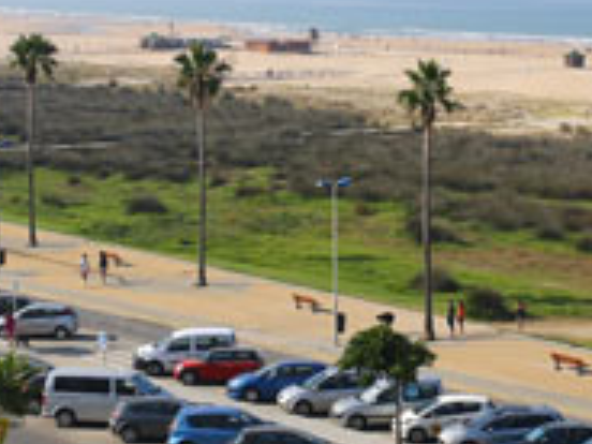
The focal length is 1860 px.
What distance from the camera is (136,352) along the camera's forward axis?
54.3m

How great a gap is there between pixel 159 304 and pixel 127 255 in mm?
12161

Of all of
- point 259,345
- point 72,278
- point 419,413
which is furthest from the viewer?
point 72,278

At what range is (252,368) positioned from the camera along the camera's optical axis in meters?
51.2

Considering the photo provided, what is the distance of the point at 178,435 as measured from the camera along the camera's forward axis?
4157cm

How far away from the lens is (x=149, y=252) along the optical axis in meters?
78.9

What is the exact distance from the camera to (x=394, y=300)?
65996 mm

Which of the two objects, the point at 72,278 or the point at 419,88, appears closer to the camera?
the point at 419,88

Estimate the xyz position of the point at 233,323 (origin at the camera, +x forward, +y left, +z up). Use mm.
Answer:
(60986, 2022, -3296)

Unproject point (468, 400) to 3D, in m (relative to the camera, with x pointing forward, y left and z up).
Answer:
(44.15, -4.09, -4.24)

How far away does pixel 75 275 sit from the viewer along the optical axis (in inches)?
2818

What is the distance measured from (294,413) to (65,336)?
13286 millimetres

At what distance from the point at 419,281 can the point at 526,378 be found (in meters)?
18.8

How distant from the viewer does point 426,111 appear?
58907 mm

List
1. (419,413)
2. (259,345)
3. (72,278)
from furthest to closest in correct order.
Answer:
(72,278)
(259,345)
(419,413)

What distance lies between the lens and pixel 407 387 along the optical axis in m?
45.6

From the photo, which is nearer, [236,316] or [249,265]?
[236,316]

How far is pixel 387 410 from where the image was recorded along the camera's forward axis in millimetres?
45100

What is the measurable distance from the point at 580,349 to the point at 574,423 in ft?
47.5

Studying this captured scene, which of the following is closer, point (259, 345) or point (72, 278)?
point (259, 345)

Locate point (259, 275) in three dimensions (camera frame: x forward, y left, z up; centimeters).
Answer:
(7250, 141, -205)

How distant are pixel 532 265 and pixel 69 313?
976 inches

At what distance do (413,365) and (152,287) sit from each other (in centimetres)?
2922
